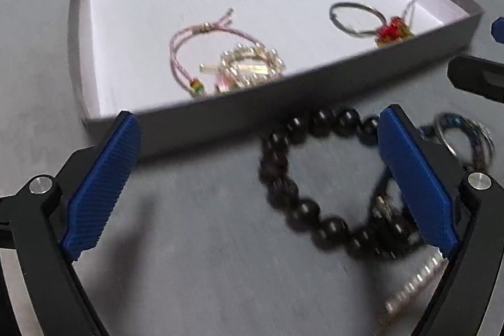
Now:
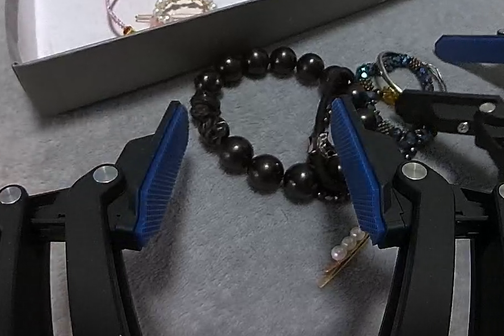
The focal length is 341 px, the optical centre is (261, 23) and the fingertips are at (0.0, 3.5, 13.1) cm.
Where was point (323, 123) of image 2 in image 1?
[384, 183]
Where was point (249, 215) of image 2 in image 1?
[313, 271]
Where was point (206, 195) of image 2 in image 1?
[273, 252]
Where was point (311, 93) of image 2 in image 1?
[372, 153]
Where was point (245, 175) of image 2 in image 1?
[310, 233]
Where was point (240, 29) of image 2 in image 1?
[307, 90]
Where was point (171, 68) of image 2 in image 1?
[238, 125]
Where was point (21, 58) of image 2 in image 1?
[88, 108]
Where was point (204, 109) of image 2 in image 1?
[273, 168]
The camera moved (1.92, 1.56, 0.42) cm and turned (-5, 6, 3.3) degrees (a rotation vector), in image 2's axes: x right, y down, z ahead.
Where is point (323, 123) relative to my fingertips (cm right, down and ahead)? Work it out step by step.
In image 1: (384, 183)
Lens distortion: too large to triangulate
Depth ≈ 15.2 cm
Right of the camera ≈ 2.9 cm
Down from the camera ≈ 4.7 cm
Offset = (right, down, depth) - fingertips = (2.9, 4.7, 15.2) - (0.0, 3.5, 13.1) = (2.9, 1.2, 2.1) cm
Between the fingers? no
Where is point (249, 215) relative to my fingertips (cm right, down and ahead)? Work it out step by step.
In image 1: (313, 271)
Lens distortion: too large to triangulate
Depth ≈ 11.7 cm
Right of the camera ≈ -0.4 cm
Down from the camera ≈ 7.5 cm
Offset = (right, down, depth) - fingertips = (-0.4, 7.5, 11.7) - (0.0, 3.5, 13.1) = (-0.4, 4.0, -1.4) cm
Between the fingers? no
